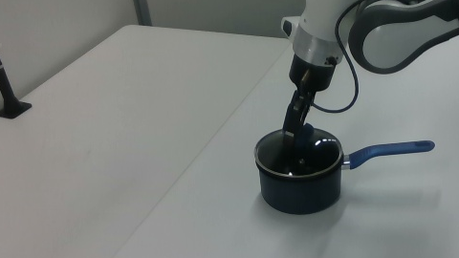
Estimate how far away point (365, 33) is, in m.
0.817
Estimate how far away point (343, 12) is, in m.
0.888
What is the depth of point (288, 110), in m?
0.982
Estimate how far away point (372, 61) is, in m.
0.834
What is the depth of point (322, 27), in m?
0.907
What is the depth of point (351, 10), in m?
0.891
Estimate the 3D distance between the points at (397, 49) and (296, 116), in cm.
23.0
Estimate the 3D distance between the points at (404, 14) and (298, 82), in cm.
23.8
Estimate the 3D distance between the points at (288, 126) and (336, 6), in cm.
23.1
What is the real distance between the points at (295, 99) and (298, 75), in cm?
4.5
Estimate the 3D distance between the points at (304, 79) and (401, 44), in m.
0.208
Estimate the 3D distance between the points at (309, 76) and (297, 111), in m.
0.060
